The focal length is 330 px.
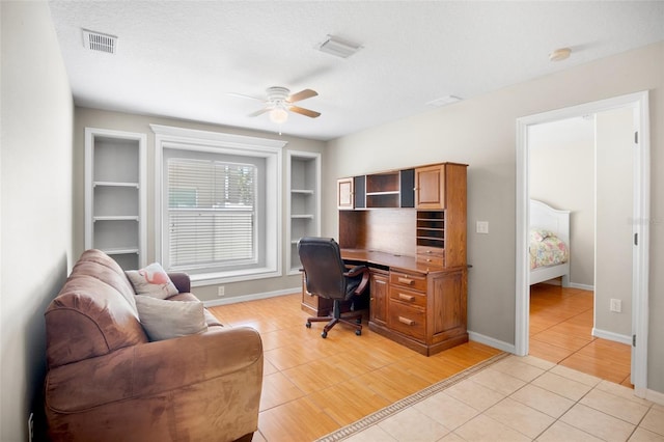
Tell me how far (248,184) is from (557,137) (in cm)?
512

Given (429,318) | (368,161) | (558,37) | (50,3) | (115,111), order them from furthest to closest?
(368,161) → (115,111) → (429,318) → (558,37) → (50,3)

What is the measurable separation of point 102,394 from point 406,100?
344cm

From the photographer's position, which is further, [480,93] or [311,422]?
[480,93]

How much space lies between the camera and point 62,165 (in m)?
2.69

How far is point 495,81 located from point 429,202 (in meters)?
1.25

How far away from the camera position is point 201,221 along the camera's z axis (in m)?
4.86

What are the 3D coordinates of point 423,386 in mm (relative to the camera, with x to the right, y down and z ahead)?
(696, 1254, 2488)

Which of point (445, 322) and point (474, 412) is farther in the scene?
point (445, 322)

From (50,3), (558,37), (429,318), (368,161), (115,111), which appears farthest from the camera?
(368,161)

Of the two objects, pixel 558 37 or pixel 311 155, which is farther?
pixel 311 155

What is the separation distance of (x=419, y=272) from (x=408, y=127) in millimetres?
1993

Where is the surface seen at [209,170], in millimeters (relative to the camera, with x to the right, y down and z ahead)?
(-1826, -747, 4879)

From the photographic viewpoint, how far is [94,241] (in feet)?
13.3

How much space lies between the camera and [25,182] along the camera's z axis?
1.46m

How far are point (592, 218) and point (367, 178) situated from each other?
427cm

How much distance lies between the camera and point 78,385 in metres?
1.34

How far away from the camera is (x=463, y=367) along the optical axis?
280 cm

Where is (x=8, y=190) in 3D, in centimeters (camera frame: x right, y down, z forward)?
(-120, -11, 122)

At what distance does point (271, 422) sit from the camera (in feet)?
6.79

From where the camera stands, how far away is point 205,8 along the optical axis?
195 centimetres

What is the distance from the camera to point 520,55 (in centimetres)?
250

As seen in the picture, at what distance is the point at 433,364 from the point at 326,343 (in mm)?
1034
